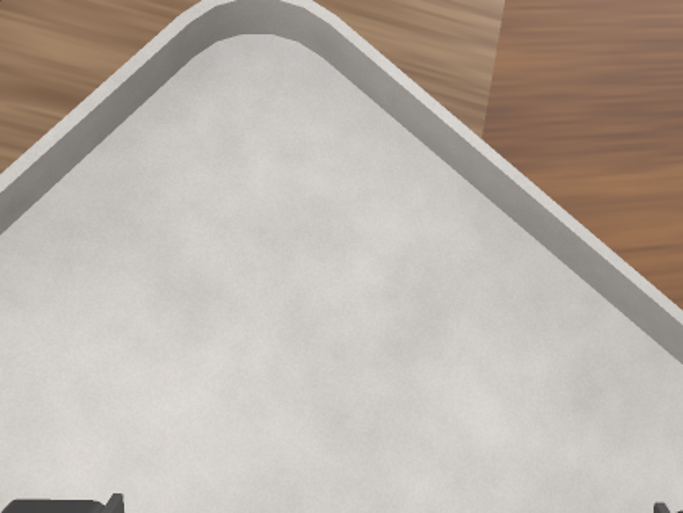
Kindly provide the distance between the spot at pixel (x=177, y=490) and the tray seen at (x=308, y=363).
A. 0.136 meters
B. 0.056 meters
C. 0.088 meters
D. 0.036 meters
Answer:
B
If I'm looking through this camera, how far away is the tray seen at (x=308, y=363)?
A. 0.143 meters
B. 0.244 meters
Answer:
B
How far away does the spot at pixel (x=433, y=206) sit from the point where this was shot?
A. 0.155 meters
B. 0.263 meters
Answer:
B
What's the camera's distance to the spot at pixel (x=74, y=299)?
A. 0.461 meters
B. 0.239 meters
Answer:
B
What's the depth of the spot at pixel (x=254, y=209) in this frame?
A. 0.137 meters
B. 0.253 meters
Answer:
B
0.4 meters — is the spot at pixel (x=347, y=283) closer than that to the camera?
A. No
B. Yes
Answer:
B
